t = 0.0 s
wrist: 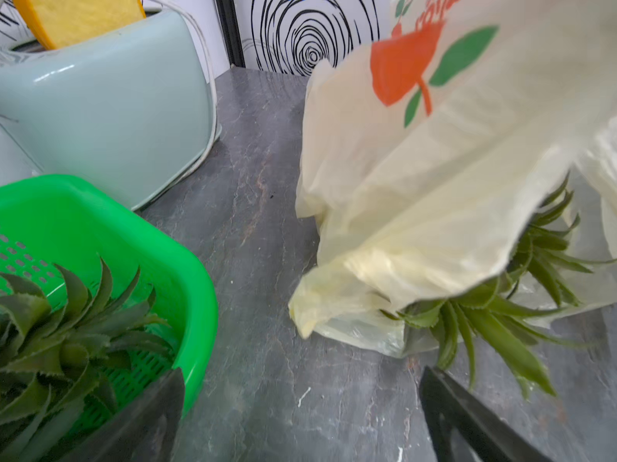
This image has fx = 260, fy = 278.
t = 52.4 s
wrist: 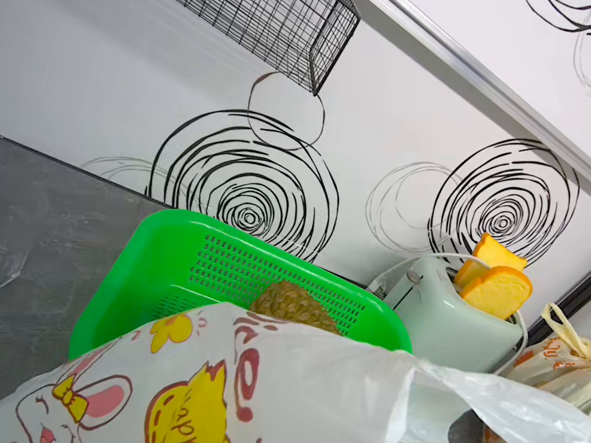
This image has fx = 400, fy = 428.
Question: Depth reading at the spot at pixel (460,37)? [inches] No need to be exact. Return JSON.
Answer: {"result_in": 23}

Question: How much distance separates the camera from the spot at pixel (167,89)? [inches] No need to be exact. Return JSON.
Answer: {"result_in": 25}

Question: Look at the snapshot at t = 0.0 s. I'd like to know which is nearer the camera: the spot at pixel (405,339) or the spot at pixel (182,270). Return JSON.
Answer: {"result": "spot at pixel (182,270)"}

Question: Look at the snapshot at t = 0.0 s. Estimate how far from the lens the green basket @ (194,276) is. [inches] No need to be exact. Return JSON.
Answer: {"result_in": 6}

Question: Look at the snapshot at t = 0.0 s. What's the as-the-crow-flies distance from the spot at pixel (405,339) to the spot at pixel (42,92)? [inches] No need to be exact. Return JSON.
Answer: {"result_in": 14}

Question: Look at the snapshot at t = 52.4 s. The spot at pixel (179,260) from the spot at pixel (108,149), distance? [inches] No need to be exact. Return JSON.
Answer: {"result_in": 9}

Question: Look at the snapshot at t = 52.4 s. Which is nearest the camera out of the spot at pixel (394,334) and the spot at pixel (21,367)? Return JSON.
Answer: {"result": "spot at pixel (21,367)"}

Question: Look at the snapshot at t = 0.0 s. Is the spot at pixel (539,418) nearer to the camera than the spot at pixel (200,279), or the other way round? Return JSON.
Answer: {"result": "spot at pixel (200,279)"}

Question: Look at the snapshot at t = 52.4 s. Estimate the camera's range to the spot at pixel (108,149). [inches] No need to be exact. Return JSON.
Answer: {"result_in": 26}

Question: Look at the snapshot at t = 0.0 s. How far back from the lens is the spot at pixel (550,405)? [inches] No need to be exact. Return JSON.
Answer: {"result_in": 8}

